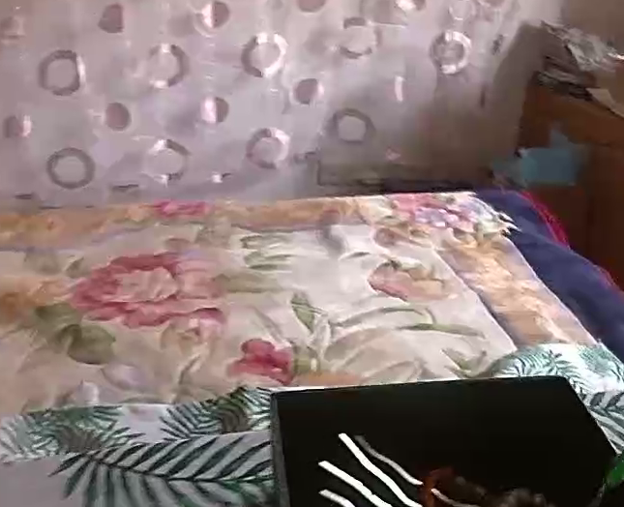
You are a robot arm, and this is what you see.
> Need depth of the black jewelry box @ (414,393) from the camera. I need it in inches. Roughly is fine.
About 9 in.
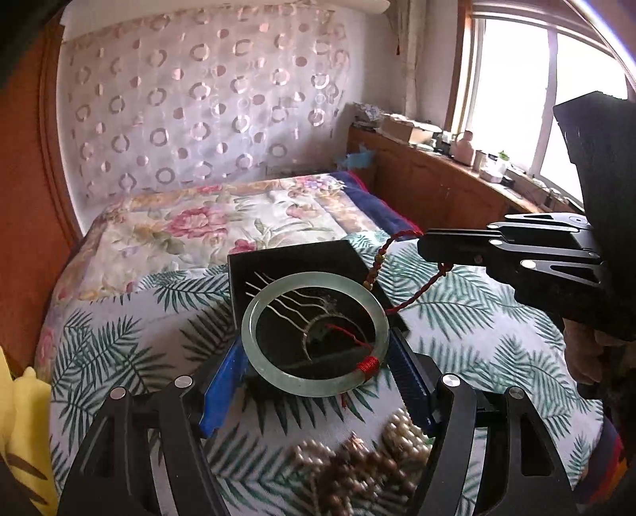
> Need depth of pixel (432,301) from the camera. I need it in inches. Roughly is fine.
About 11 in.
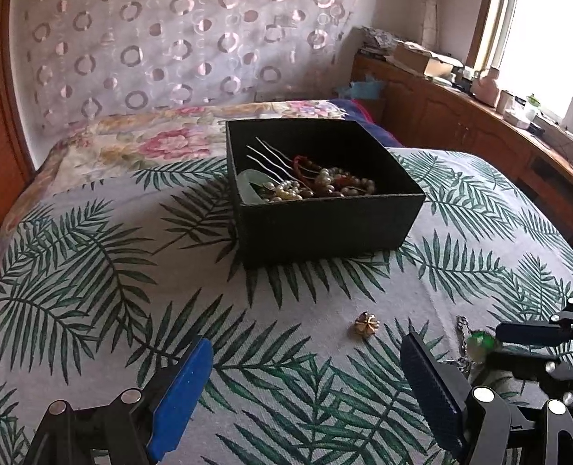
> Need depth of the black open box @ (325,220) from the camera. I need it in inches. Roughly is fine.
About 7 in.
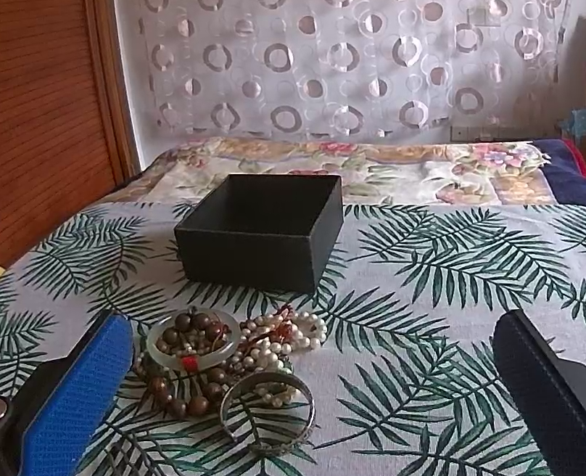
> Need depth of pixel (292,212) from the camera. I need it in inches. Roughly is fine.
About 19 in.
